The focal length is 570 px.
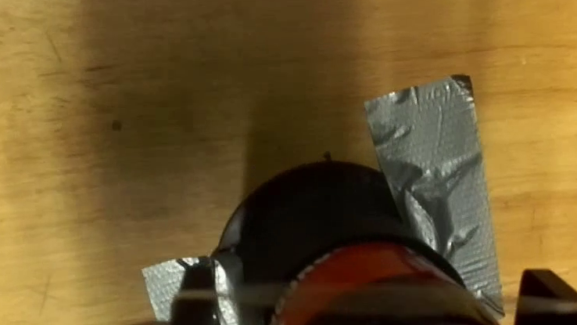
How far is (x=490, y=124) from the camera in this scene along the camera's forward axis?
27.0 centimetres

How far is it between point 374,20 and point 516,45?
66mm

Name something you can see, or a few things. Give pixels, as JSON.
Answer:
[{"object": "thin pale rubber band", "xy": [256, 294]}]

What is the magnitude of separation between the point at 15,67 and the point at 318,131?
0.129 meters

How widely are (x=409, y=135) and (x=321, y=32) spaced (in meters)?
0.061

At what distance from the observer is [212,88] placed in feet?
0.805

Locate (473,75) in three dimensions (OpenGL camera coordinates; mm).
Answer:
(82, 38, -264)

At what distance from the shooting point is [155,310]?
0.859 feet

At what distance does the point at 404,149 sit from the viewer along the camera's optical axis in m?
0.265

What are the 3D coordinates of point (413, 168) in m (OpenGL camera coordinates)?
(0.058, -0.003, -0.268)

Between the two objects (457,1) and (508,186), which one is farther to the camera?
(508,186)

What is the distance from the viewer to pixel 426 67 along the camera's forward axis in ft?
0.851

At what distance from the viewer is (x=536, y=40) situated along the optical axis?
265 millimetres

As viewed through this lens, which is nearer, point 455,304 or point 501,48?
point 455,304

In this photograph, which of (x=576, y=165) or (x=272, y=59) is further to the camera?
(x=576, y=165)

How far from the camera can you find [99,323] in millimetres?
259

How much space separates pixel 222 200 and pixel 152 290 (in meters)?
0.054

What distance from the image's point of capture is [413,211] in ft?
0.892
